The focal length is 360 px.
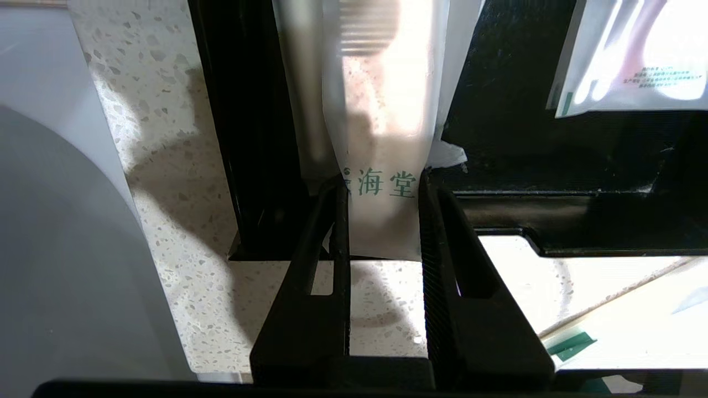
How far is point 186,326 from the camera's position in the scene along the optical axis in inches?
9.32

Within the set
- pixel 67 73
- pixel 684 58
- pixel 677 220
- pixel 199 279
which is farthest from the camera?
pixel 67 73

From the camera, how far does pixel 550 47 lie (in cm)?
14.6

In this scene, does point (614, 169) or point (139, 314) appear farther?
point (139, 314)

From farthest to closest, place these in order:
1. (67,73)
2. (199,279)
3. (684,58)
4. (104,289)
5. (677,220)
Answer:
(104,289), (67,73), (199,279), (677,220), (684,58)

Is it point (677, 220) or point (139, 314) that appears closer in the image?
point (677, 220)

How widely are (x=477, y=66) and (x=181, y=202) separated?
6.21 inches

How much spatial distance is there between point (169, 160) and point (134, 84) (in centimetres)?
3.6

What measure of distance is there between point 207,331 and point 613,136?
26.0 centimetres

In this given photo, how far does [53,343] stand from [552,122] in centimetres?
153.8

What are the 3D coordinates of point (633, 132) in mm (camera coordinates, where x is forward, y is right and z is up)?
(165, 128, 33)

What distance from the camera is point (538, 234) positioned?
0.506ft

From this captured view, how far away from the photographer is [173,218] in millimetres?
192

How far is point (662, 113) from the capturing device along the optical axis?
15.9 centimetres

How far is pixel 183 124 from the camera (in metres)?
0.164

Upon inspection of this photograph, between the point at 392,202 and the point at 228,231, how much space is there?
10.9 cm

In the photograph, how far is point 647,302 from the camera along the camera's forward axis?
22.5 cm

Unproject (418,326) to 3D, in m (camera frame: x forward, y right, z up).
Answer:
(0.243, 0.042, -0.082)

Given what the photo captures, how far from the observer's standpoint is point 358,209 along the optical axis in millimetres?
130

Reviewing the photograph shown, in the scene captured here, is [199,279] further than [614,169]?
Yes

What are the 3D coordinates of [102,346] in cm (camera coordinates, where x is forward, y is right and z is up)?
(117.9, -84.2, -47.0)

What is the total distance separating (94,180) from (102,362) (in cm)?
76.3

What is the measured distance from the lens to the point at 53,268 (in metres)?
0.983
